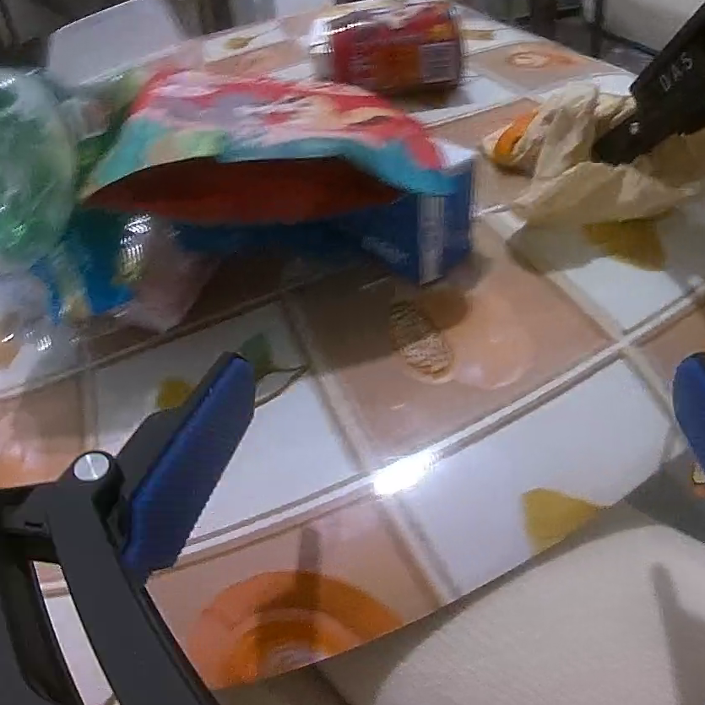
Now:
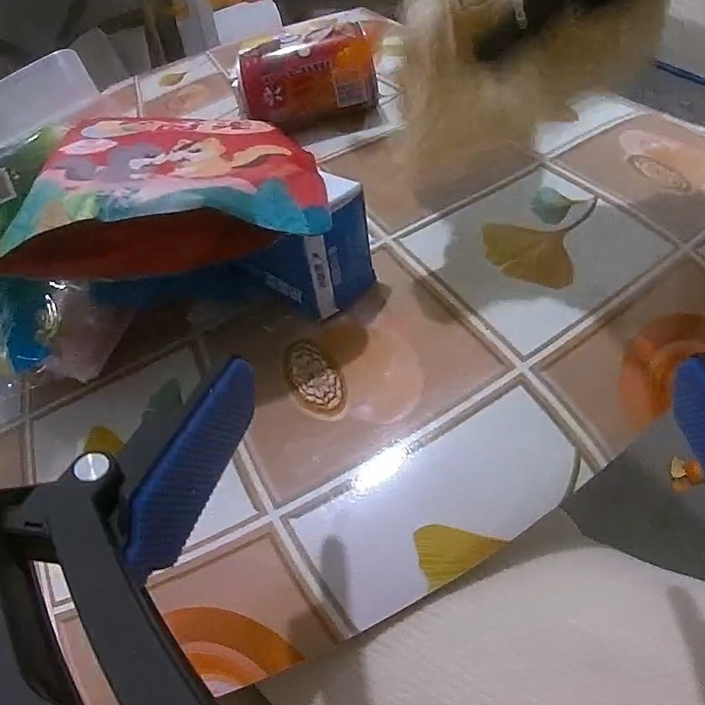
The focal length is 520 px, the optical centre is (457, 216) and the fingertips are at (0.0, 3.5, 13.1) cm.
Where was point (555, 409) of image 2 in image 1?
[653, 384]
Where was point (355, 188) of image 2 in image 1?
[472, 157]
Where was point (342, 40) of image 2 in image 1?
[433, 17]
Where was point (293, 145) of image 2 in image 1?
[399, 111]
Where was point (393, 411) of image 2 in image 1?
[499, 377]
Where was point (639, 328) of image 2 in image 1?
out of view
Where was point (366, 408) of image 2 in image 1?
[474, 371]
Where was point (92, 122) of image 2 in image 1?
[175, 71]
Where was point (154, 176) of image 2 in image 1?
[268, 124]
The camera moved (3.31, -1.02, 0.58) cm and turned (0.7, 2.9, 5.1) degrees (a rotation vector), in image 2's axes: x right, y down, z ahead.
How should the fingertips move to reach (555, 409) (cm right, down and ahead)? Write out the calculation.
Same point in image 1: (653, 384)
Lens distortion: too large to triangulate
Estimated depth ~ 16.9 cm
Right of the camera ~ 3.4 cm
Down from the camera ~ 6.7 cm
Offset = (right, down, depth) - fingertips = (3.4, 6.7, 16.9) - (0.0, 3.5, 13.1) = (3.4, 3.2, 3.8) cm
Between the fingers? no
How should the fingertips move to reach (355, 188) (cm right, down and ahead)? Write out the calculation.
Same point in image 1: (472, 157)
Lens distortion: small
Without the rotation = (472, 157) rotated by (-0.7, -2.9, -5.1) degrees = (441, 163)
Parallax in x = 441 - 355 = 86 px
Pixels from centre = 441 - 457 = -16 px
Depth = (focal length * move right - pixels from centre * move ahead) / parallax = (520 * 3.31 - (-16) * 0.58) / 86 = (1721.2 - (-9.28)) / 86 = 1730.48 / 86 = 20.1 cm
Right of the camera = (x - centre x) * depth / focal length = (355 - 457) * 20.1 / 520 = -3.9 cm
Down from the camera = (y - centre y) * depth / focal length = (188 - 216) * 20.1 / 520 = -1.1 cm
Offset = (right, down, depth) - fingertips = (-3.9, -1.1, 20.1) - (0.0, 3.5, 13.1) = (-3.9, -4.6, 7.0) cm
Between the fingers? no
